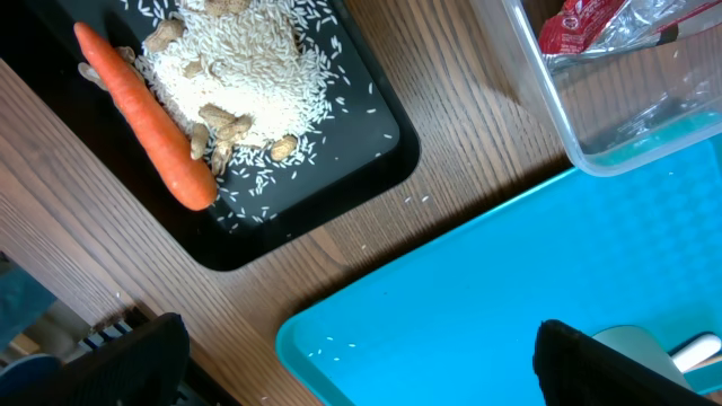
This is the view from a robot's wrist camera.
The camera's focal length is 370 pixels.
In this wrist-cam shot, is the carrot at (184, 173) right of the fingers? No.
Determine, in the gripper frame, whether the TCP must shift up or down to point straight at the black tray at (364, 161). Down.
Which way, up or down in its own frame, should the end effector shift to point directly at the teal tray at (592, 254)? Down.
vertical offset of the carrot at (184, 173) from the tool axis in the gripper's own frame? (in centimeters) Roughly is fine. 2 centimeters down.
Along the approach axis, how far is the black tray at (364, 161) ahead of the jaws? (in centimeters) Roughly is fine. 19 centimeters.
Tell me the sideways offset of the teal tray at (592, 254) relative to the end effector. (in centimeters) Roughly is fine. 20 centimeters to the right.
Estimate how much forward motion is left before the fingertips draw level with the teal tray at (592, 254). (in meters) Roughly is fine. 0.19 meters.
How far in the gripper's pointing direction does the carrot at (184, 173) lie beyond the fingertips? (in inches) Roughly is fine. 7 inches.
